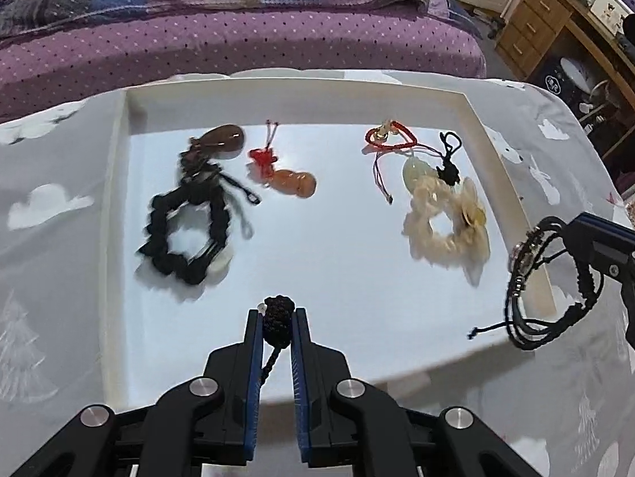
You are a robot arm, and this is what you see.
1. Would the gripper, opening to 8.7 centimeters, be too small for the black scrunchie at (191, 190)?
nope
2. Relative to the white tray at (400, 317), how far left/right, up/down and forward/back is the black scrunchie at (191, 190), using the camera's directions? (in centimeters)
14.5 to the left, 8.8 up, 0.1 forward
